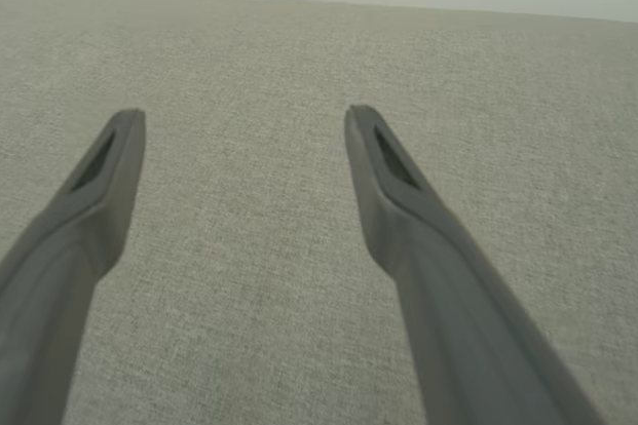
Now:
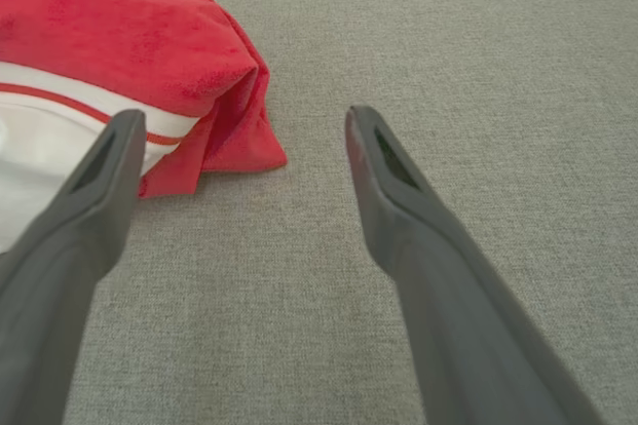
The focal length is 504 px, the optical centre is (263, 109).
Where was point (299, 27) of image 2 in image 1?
[619, 129]
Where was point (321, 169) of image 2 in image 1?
out of view
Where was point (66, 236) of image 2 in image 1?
on the gripper
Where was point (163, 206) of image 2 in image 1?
hidden
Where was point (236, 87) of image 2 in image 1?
moved
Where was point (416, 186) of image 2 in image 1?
on the gripper
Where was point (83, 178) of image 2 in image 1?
on the gripper
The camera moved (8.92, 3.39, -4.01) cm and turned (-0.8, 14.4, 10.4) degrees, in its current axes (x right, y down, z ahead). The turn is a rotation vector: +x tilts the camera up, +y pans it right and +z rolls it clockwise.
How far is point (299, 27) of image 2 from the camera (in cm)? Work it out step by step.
In image 1: (619, 129)
Lens distortion: small
Without the rotation = (619, 129) rotated by (0.8, -14.4, -10.4) degrees = (453, 74)
Disparity in x = 453 − 299 = 154 px
Pixels from centre = 453 − 263 = 190 px
Depth = (focal length × move right − pixels from centre × move ahead) / disparity = (504 × 8.92 − 190 × (-4.01)) / 154 = (4495.68 − (-761.9)) / 154 = 5257.58 / 154 = 34.1 cm
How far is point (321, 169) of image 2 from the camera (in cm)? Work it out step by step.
In image 1: out of view, so can't triangulate
Depth ≈ 23.7 cm
